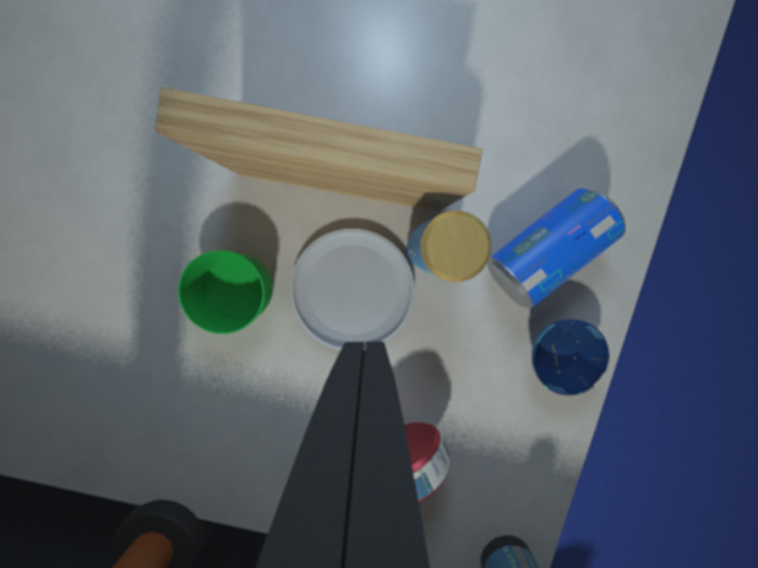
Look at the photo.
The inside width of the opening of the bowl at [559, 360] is 8 cm.
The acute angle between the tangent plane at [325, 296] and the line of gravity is 90°.
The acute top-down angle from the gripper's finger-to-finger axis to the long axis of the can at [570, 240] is 37°.
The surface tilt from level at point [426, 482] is 21°.
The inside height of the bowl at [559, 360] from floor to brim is 3 cm.
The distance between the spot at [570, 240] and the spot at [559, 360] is 15 cm.
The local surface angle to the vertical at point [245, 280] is 90°.
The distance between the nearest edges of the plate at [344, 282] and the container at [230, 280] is 2 cm.
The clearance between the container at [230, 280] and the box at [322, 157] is 8 cm.
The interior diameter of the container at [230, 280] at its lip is 8 cm.
